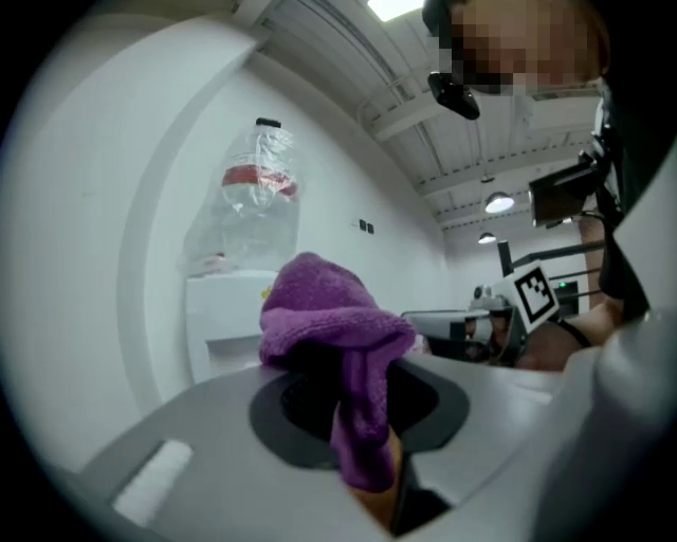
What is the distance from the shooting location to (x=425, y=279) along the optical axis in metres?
2.292

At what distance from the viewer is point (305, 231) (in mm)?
868

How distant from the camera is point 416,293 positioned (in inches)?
75.78

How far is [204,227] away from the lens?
0.251 metres

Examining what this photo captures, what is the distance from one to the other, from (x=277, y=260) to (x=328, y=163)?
1105 millimetres

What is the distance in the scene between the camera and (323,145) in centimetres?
110.8

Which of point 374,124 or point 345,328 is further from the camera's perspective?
point 374,124

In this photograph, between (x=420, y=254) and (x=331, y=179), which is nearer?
(x=331, y=179)

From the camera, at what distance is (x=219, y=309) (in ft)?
0.638

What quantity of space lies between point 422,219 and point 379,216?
1.696m

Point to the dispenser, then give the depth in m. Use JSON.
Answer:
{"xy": [226, 318], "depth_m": 0.201}

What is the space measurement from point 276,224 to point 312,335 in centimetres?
32.5

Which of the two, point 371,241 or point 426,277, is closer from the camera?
point 371,241

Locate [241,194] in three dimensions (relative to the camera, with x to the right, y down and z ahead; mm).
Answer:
(-218, -153, 280)

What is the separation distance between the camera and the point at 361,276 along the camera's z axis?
3.826 ft

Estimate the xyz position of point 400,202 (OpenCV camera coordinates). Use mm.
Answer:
(759, -905, 2071)

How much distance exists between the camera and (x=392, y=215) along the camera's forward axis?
179.2cm

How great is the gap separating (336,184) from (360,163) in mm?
583
